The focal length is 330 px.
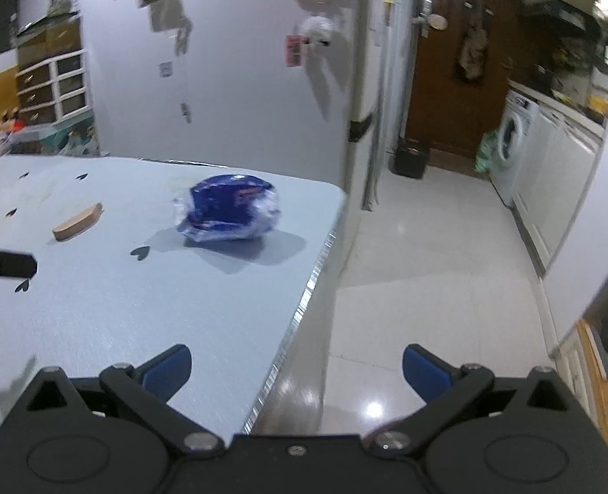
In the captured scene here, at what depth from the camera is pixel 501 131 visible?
2149 mm

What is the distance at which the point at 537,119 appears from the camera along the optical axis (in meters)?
1.601

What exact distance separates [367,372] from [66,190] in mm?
1030

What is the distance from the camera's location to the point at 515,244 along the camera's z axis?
5.638 ft

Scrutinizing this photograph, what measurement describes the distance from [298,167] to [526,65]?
100.72 inches

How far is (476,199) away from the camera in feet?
7.045

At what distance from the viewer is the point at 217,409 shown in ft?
0.713

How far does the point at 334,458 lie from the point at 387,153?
2672mm

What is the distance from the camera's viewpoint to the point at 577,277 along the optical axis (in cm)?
101.0

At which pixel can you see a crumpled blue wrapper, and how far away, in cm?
(229, 212), 38.1 cm

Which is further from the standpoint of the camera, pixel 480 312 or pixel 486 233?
pixel 486 233

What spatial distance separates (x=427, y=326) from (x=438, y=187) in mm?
1358

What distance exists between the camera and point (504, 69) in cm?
213.8

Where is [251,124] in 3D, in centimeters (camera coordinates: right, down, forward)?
(-17.5, -41.3, 103.6)

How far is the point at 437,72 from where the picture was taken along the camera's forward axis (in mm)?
2371

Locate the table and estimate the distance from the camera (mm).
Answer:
[126,313], 285 mm

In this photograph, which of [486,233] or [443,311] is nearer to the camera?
[443,311]

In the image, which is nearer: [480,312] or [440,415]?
[440,415]

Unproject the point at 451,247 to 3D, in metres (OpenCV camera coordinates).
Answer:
(0.802, -0.008, 1.657)
